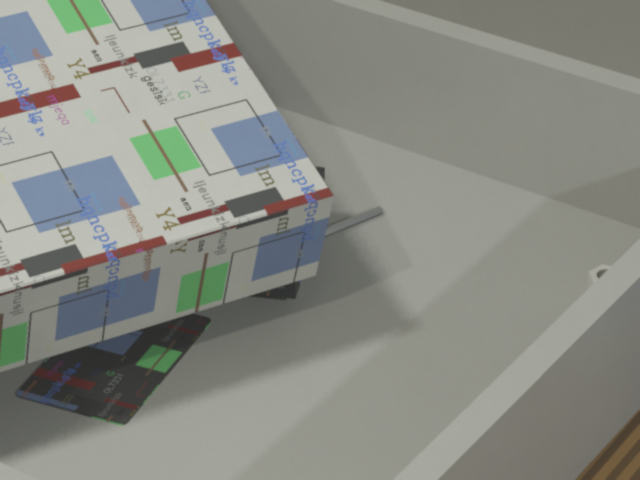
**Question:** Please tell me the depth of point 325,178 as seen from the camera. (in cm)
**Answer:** From the look of it, point 325,178 is 113.1 cm from the camera.

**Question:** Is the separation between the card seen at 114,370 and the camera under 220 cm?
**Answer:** yes

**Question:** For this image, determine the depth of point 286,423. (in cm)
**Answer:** The distance from the camera to point 286,423 comes out to 96.4 cm.

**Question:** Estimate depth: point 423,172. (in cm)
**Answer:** Point 423,172 has a depth from the camera of 113.5 cm.

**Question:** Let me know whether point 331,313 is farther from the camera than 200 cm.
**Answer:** no

